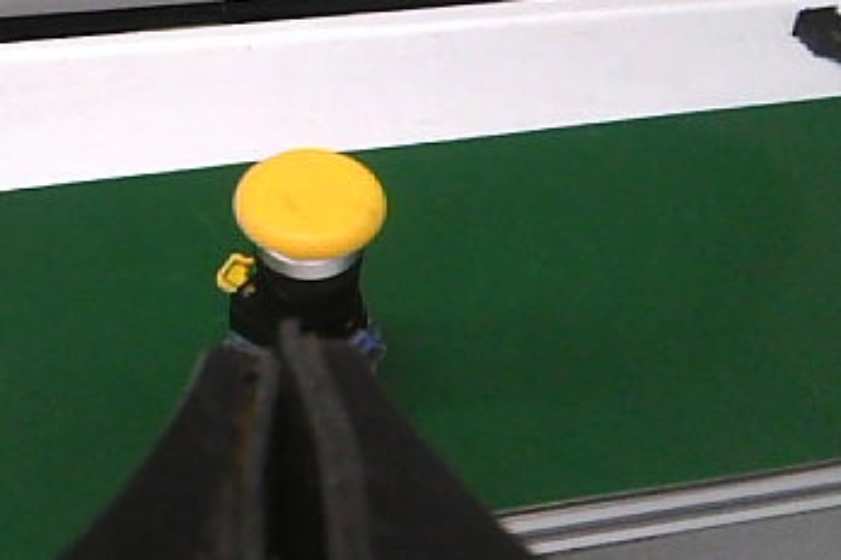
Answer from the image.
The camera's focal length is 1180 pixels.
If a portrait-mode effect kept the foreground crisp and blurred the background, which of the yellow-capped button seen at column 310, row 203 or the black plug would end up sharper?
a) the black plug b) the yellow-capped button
b

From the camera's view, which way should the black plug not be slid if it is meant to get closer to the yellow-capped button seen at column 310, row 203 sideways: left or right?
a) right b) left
a

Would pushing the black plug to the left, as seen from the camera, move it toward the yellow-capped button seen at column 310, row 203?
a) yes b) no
a

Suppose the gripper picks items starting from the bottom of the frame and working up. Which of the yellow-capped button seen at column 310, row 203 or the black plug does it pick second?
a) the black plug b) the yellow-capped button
a

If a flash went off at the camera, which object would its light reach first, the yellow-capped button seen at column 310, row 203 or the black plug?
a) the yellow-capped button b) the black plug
a

